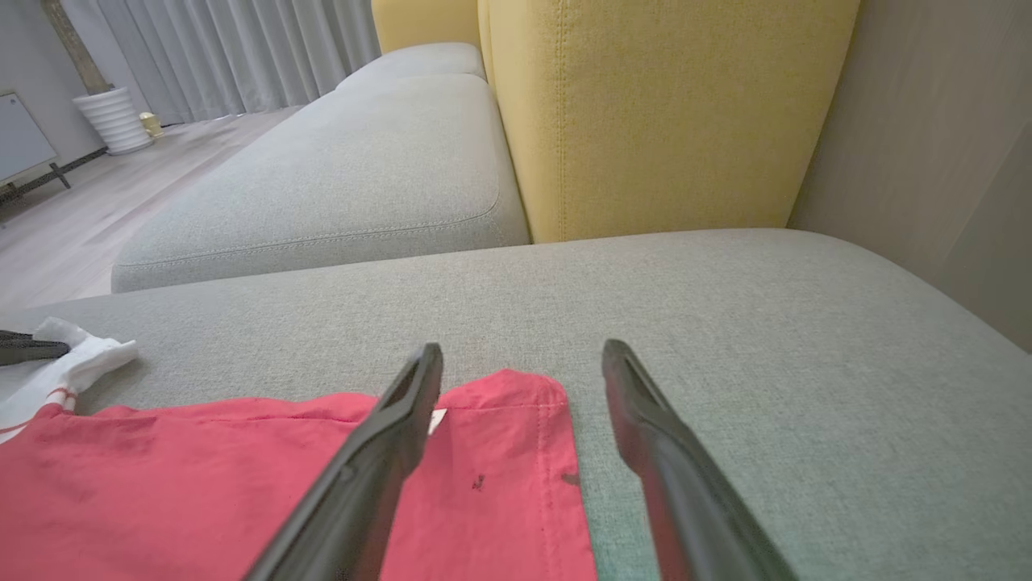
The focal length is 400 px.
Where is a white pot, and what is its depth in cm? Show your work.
Location: (106, 107)
Edge pixels: (96, 129), (135, 110)
Size in the image = sqrt((135 - 96)^2 + (129 - 110)^2) = 43 px
Physical size ≈ 27.0 cm
Distance from the camera = focal length * physical size / size in the image = 400 * 27.0 / 43 = 251.2 cm
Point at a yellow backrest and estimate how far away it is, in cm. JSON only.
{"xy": [664, 94], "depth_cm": 36.3}
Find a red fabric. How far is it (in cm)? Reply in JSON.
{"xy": [151, 495], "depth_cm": 16.8}
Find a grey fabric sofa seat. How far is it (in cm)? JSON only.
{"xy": [374, 180], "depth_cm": 54.1}
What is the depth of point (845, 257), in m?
0.32
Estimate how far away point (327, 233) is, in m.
0.48
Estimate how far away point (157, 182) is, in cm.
191.7
